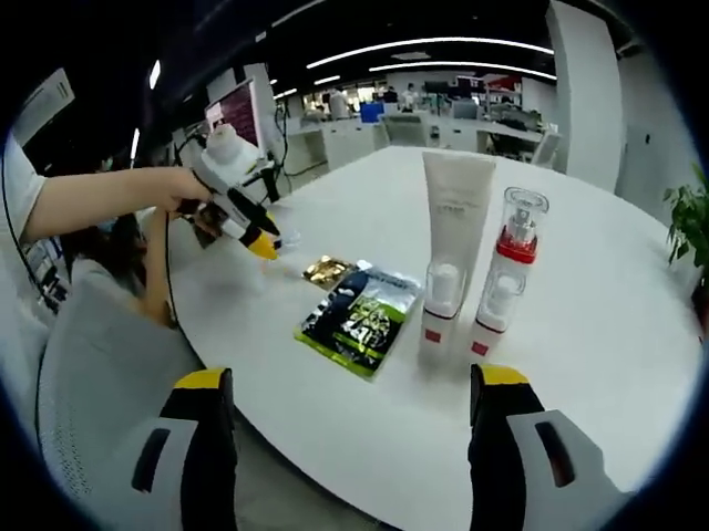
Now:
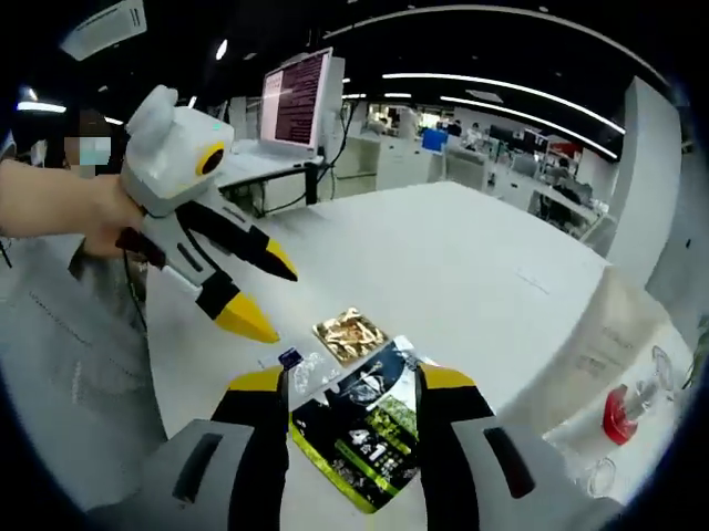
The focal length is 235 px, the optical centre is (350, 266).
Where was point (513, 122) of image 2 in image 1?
[446, 72]
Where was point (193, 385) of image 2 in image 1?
[228, 341]
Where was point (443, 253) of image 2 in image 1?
[386, 203]
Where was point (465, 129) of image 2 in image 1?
[401, 93]
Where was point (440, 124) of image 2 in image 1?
[376, 94]
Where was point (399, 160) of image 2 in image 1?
[344, 141]
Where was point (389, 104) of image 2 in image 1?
[321, 91]
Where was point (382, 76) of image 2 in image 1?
[307, 67]
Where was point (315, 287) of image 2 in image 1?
[296, 251]
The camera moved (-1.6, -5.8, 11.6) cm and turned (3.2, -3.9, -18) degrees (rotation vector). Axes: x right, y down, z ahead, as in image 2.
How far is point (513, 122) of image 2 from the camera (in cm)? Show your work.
Match in image 1: (446, 72)
Lens distortion: too large to triangulate
Depth ≈ 345.2 cm
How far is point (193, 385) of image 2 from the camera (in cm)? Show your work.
Match in image 1: (228, 341)
Lens distortion: too large to triangulate
Depth ≈ 18.2 cm
